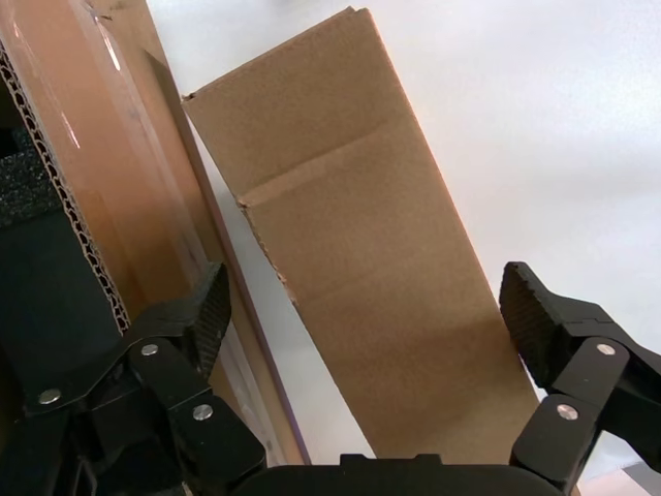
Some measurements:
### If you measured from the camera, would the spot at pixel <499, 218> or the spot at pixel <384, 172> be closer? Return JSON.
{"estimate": "spot at pixel <384, 172>"}

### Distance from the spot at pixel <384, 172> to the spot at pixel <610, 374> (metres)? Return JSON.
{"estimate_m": 0.071}

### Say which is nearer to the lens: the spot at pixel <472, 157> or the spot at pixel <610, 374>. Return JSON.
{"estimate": "spot at pixel <610, 374>"}

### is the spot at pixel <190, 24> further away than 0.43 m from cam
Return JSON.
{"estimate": false}

